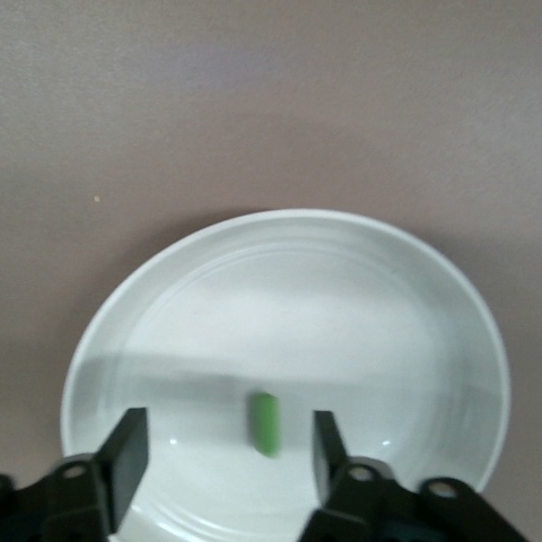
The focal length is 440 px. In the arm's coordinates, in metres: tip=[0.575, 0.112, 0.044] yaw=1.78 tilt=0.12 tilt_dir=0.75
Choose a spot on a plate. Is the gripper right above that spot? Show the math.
Plate: pixel (320, 309)
Going straight down, the gripper lands at: (231, 378)
Offset right in the image ≈ 0.042 m
Offset up in the image ≈ 0.033 m
Image right, in the arm's axes = (cos(yaw), sin(yaw)) = (cos(1.78), sin(1.78)) = (-0.208, 0.978)
Image up, in the arm's axes = (-sin(yaw), cos(yaw)) = (-0.978, -0.208)
Move = offset right × image right + offset up × image up = 0.042 × (-0.208, 0.978) + 0.033 × (-0.978, -0.208) = (-0.041, 0.034) m
Target = tip + move = (0.575, 0.112) + (-0.041, 0.034) = (0.534, 0.146) m
Length of the move = √((-0.041)² + 0.034²) = 0.053 m
Lined up (within 0.02 m)? 0.053 ≥ 0.02, so no
